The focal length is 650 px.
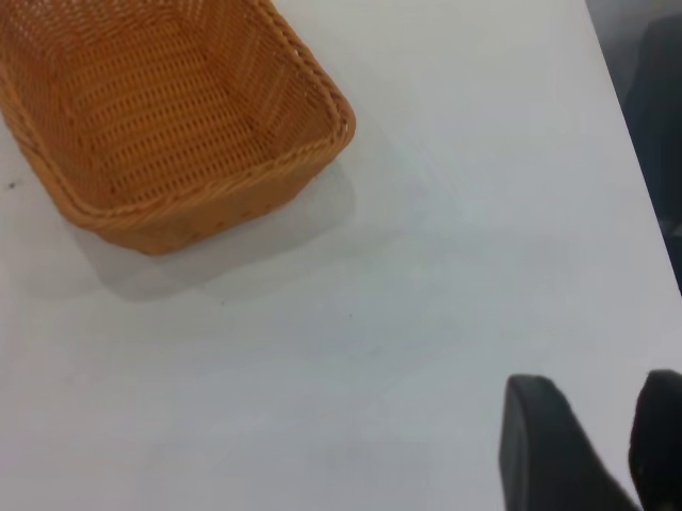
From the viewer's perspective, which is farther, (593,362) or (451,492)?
(593,362)

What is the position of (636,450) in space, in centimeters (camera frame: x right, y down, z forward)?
(5.9, 3.7, 12.8)

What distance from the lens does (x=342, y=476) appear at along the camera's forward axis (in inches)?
16.07

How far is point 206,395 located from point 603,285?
0.991ft

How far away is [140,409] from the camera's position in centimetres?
42.1

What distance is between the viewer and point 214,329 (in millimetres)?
452

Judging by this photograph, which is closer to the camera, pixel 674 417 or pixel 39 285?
pixel 674 417

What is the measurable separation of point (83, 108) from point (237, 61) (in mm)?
130

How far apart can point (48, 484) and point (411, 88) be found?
1.381 ft

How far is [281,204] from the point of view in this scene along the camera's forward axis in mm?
501

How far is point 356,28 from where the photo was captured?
2.021ft

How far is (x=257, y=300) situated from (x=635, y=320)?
0.907ft

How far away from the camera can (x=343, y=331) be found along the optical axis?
458 millimetres

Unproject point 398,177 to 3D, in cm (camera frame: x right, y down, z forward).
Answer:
(5.1, -6.9, 53.0)

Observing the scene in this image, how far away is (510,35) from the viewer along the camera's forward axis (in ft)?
2.05

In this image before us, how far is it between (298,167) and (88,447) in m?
0.22

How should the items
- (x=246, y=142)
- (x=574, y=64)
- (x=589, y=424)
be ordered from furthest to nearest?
(x=574, y=64) → (x=246, y=142) → (x=589, y=424)

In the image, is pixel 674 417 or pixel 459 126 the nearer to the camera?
pixel 674 417

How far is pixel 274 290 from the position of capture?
0.47 meters

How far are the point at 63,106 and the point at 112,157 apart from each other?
59 millimetres

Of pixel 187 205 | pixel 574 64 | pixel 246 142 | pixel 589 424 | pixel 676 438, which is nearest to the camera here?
pixel 676 438

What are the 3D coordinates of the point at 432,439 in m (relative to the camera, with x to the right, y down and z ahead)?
(0.063, 0.116, 0.424)

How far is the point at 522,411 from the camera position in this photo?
0.11 m
